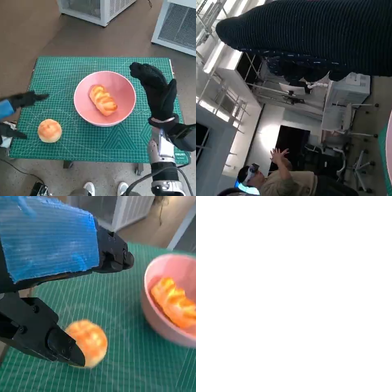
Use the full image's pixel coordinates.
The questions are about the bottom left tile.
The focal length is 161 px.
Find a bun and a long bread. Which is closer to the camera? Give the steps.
Bun: pixel (89, 342), depth: about 24.8 cm
Long bread: pixel (175, 303), depth: about 30.0 cm
Depths: 24.8 < 30.0
Answer: bun
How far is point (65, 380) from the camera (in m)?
0.26
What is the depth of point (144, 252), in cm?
47.2
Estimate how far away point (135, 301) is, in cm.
36.6
